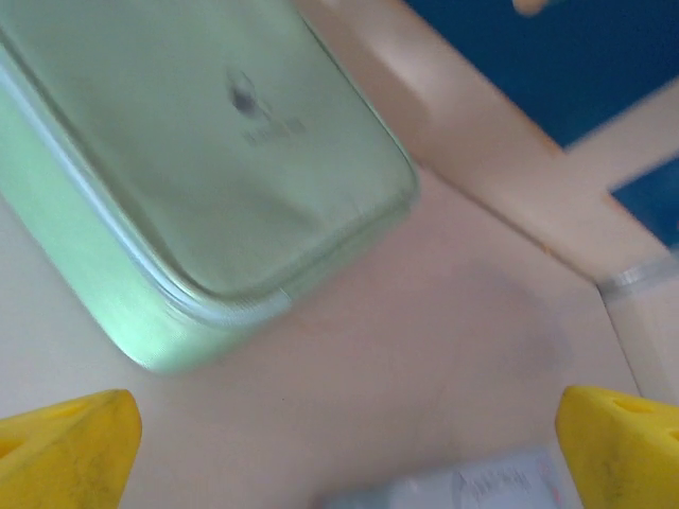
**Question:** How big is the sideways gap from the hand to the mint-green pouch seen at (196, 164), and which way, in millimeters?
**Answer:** 76 mm to the left, roughly.

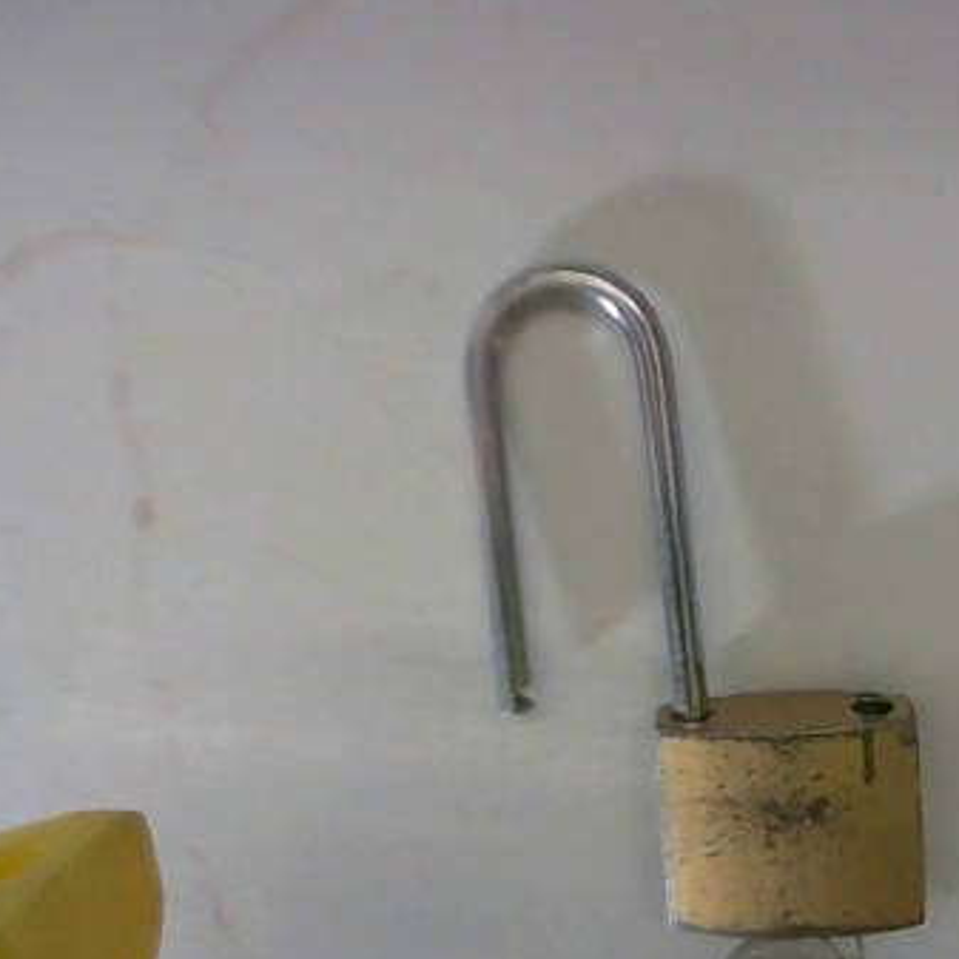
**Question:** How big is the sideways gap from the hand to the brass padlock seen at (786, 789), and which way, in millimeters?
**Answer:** 24 mm to the right, roughly.

